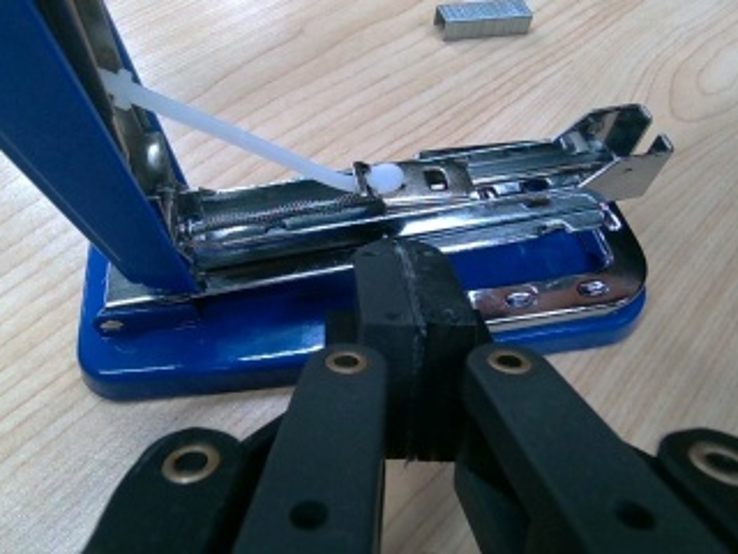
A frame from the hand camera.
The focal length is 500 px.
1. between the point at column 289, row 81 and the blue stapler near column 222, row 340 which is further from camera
That's the point at column 289, row 81.
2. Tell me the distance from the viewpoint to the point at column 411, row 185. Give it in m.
Close to 0.107m.
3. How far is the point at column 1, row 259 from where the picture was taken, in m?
0.127m or so.
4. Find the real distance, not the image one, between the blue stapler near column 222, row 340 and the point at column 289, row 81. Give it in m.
They're about 0.108m apart.
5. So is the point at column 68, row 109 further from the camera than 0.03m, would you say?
yes
